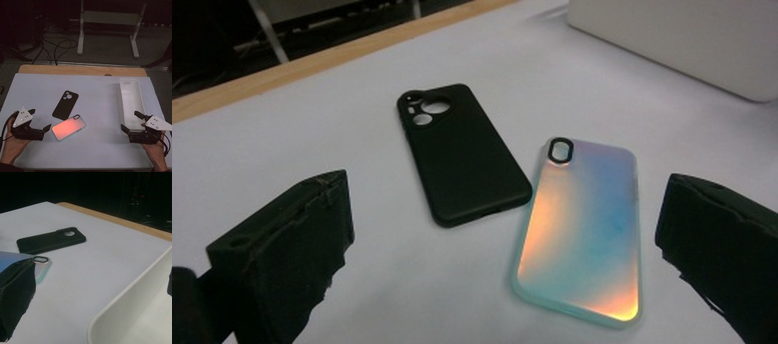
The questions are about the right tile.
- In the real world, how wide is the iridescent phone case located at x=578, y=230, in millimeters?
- Approx. 77 millimeters.
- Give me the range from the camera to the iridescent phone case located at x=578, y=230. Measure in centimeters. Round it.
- Approx. 22 centimeters.
